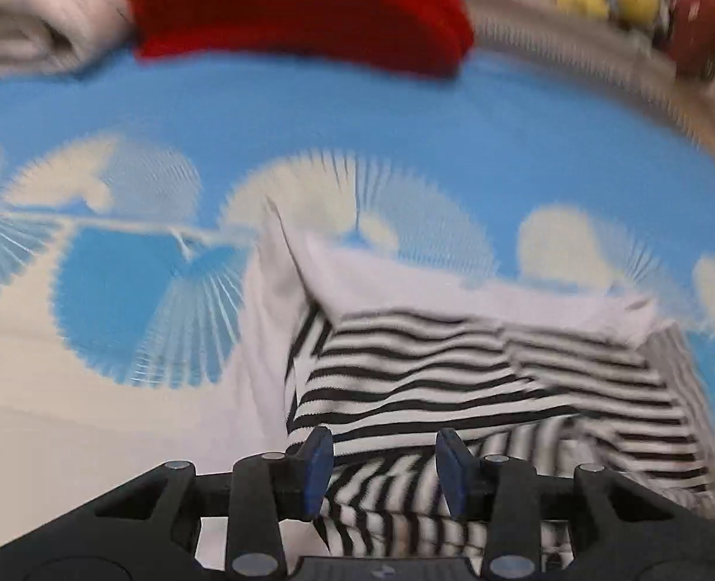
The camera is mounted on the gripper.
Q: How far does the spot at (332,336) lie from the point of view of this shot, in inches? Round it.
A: 13 inches
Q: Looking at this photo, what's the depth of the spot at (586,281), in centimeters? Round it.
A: 43 centimeters
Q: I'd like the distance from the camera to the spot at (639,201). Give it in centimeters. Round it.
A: 57 centimeters
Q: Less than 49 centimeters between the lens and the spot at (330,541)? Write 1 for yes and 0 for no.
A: 1
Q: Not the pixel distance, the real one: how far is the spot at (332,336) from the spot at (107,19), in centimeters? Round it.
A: 66 centimeters
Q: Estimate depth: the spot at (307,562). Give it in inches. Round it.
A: 2 inches
